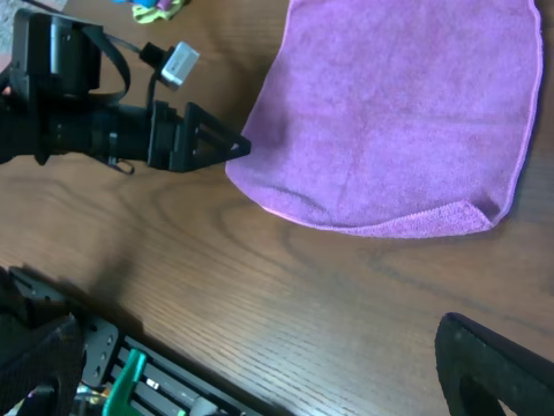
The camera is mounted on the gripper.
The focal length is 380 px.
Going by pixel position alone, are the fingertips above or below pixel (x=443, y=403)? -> above
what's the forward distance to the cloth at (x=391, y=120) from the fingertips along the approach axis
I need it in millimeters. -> 310 mm
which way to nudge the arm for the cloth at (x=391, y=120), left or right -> right
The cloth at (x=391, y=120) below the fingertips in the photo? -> no
